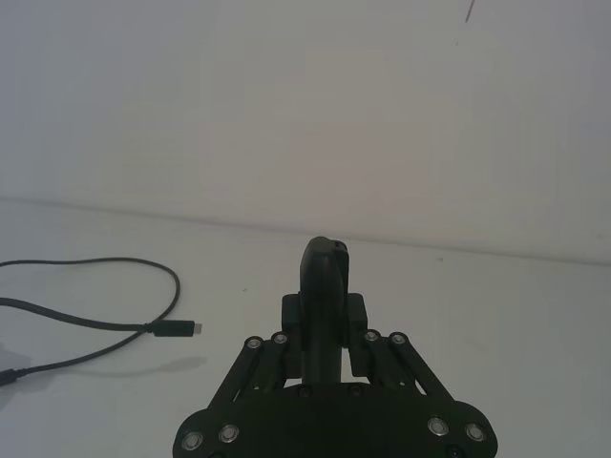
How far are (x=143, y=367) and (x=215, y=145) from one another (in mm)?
353

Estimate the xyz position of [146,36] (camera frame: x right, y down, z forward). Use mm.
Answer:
(-223, -267, 516)

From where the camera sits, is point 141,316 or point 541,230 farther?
point 541,230

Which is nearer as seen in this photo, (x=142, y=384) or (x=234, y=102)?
(x=142, y=384)

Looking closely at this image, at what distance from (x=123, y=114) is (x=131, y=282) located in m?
0.27

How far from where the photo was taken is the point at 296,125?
568 mm

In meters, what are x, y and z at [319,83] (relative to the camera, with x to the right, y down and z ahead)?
(0.017, -0.209, 0.538)

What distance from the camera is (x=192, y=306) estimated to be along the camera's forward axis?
0.43 meters

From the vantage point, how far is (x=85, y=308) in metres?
0.41

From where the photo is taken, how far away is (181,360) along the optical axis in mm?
362

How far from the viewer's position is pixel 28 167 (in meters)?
0.62

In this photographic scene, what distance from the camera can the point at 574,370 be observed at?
15.67 inches

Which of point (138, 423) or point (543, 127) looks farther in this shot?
point (543, 127)

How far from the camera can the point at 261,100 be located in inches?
21.72

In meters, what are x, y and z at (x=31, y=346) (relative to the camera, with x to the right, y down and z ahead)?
(-0.272, 0.116, 0.366)

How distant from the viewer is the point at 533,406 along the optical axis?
1.167 feet

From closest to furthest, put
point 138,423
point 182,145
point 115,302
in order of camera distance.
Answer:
point 138,423
point 115,302
point 182,145

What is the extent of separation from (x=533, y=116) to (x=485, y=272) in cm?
23.8

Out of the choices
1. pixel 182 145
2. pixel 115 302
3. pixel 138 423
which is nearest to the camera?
pixel 138 423

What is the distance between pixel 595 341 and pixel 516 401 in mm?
161

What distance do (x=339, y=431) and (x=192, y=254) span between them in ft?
1.52

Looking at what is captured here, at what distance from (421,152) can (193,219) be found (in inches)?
15.57

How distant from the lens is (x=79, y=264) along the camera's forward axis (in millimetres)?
486
